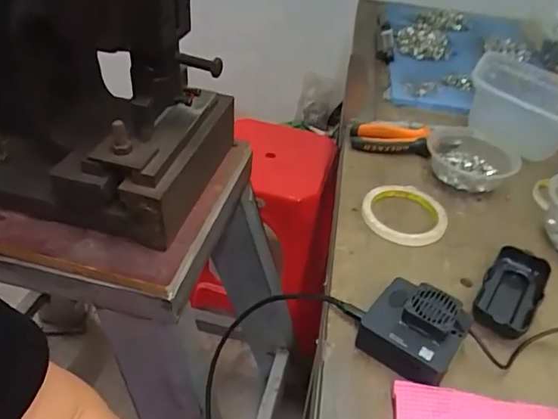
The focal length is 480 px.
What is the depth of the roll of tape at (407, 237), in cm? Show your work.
Edge pixels: (362, 215), (447, 216)
True size: about 10.0 cm
Size in pixels = sqrt((447 - 362)^2 + (216 - 215)^2) = 85 px
Depth = focal length * true size / size in pixels = 480 * 10.0 / 85 = 56.5 cm
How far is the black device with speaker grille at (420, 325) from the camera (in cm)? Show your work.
Edge pixels: (371, 305), (457, 351)
True size: about 8.4 cm
Size in pixels = sqrt((457 - 371)^2 + (351 - 305)^2) = 98 px
Depth = focal length * true size / size in pixels = 480 * 8.4 / 98 = 41.1 cm
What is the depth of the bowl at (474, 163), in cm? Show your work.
Edge pixels: (433, 128), (514, 175)
True size: about 12.4 cm
Size in pixels = sqrt((514 - 433)^2 + (175 - 128)^2) = 94 px
Depth = focal length * true size / size in pixels = 480 * 12.4 / 94 = 63.3 cm
